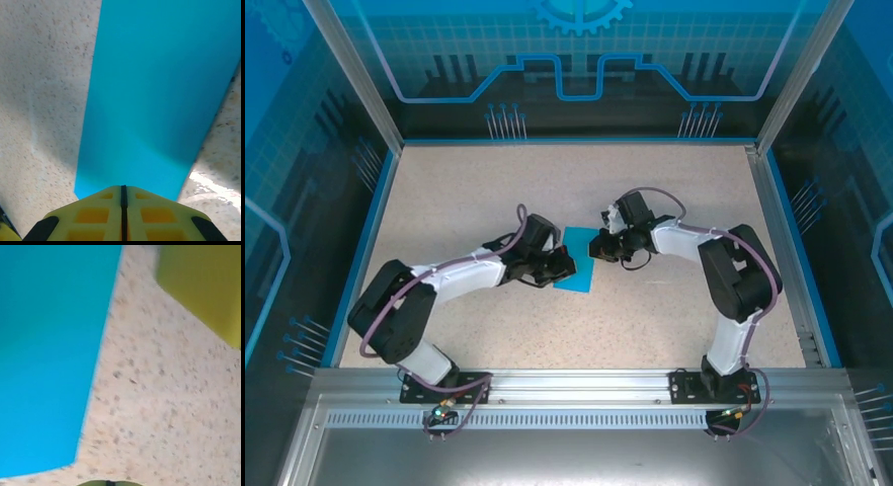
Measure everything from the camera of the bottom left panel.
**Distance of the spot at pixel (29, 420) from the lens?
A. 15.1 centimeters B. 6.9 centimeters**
A

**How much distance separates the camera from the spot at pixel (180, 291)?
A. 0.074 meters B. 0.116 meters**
B

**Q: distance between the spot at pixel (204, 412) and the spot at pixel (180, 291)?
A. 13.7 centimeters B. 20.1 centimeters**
A

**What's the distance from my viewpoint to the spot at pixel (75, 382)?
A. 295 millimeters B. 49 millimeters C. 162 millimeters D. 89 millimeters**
C

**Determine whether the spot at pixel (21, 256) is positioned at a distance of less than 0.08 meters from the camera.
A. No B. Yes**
A

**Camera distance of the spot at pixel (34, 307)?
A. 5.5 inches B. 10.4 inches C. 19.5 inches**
A

